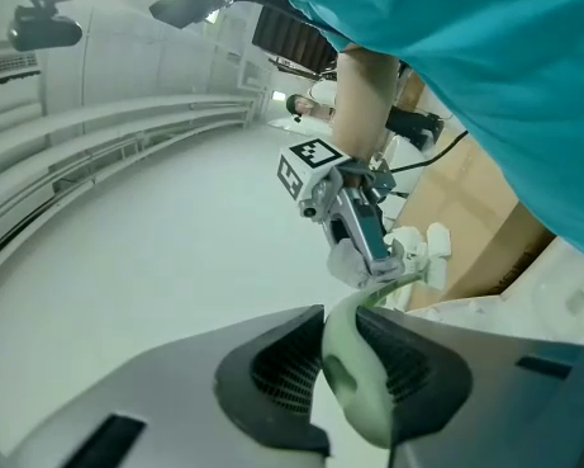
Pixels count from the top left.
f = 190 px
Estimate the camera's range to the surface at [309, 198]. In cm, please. About 25.9 cm.
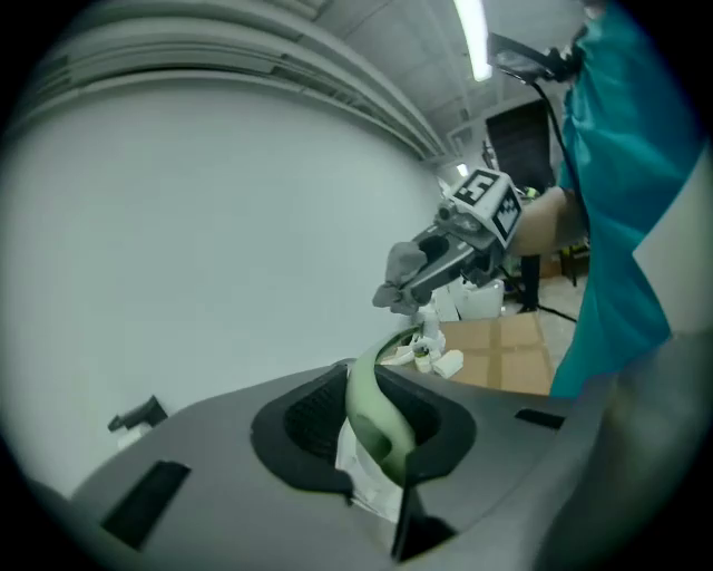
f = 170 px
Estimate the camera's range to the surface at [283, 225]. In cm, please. About 66.5 cm.
